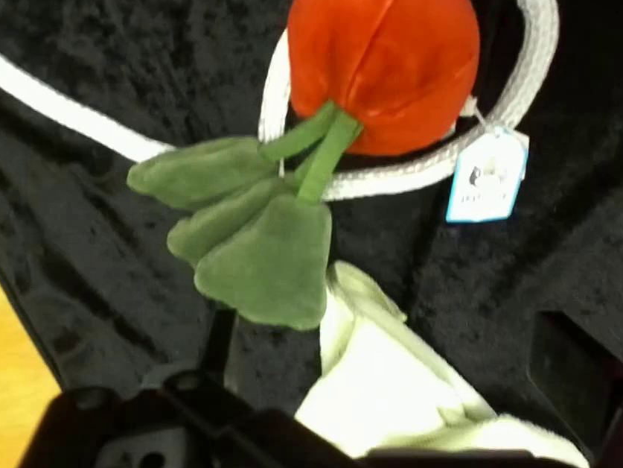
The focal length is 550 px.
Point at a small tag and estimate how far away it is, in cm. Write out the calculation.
Position in the image: (488, 176)
Endpoints: (480, 222), (498, 126)
Size in the image = √((498 − 480)² + (222 − 126)²) = 98 px
Real size ≈ 5.0 cm
Distance from the camera = focal length × real size ÷ size in the image = 550 × 5.0 ÷ 98 = 28.1 cm
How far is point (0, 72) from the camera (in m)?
0.299
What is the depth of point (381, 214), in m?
0.292
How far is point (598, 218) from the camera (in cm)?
27.2
